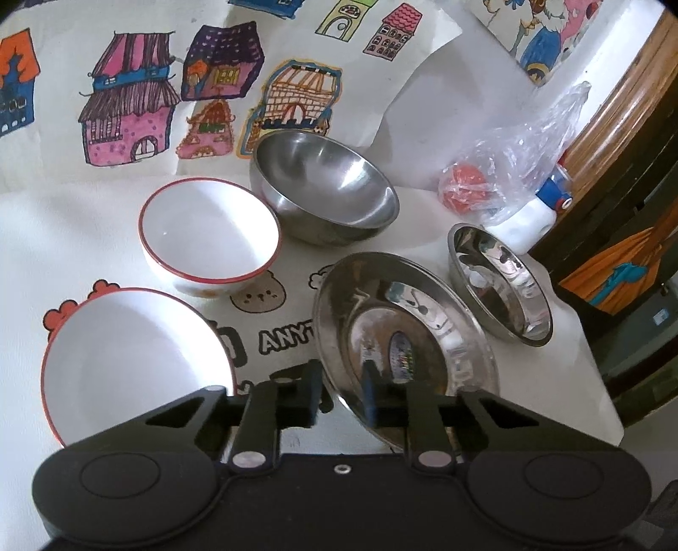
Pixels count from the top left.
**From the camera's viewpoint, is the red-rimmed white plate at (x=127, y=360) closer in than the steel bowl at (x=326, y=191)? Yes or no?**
Yes.

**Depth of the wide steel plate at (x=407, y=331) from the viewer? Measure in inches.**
9 inches.

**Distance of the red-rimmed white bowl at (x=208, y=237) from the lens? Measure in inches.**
8 inches.

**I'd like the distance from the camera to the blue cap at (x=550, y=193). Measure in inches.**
15 inches.

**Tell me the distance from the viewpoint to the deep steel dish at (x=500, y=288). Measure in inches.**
13 inches.

